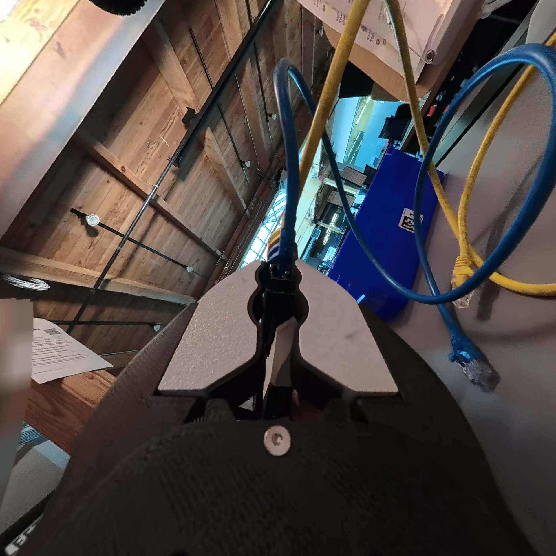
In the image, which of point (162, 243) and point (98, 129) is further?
point (162, 243)

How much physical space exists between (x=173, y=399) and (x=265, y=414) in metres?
0.125

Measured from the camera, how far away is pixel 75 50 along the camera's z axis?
1503mm

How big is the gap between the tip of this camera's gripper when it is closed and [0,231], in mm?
1731

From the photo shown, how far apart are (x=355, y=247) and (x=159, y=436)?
29.8cm

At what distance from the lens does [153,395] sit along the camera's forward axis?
62 mm

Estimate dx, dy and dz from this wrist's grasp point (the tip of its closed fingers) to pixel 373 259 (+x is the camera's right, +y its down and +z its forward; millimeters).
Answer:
(85, -8, 64)

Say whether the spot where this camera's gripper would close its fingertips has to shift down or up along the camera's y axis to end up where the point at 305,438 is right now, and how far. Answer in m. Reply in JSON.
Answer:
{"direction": "down", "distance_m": 0.043}

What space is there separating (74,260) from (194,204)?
80.86 inches

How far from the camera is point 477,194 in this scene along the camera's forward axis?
0.806 feet

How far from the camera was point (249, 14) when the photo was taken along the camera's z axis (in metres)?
3.434

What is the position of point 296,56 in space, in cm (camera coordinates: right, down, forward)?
(38.7, -473.1, 499.1)

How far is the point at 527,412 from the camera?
105mm

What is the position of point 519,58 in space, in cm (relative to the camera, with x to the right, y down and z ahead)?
(10.5, -9.6, 10.2)

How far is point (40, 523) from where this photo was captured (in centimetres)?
4.2

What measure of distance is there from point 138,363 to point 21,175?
1844mm

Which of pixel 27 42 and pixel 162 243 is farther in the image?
pixel 162 243

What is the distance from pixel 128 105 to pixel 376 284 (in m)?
3.333

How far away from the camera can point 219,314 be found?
0.088 metres

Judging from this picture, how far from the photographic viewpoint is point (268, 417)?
16.9 centimetres

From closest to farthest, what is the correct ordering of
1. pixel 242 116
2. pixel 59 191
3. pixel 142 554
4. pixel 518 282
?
1. pixel 142 554
2. pixel 518 282
3. pixel 59 191
4. pixel 242 116

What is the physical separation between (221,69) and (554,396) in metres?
4.623

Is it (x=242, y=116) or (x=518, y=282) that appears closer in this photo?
(x=518, y=282)

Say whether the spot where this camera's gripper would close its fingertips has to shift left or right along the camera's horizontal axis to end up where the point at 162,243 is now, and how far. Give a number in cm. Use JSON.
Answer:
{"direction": "left", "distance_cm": 191.3}

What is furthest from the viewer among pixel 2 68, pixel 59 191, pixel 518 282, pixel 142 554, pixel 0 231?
pixel 59 191

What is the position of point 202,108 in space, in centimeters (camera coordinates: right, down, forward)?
(-93.6, -209.7, 288.5)

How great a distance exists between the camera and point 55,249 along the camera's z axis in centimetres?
243.6
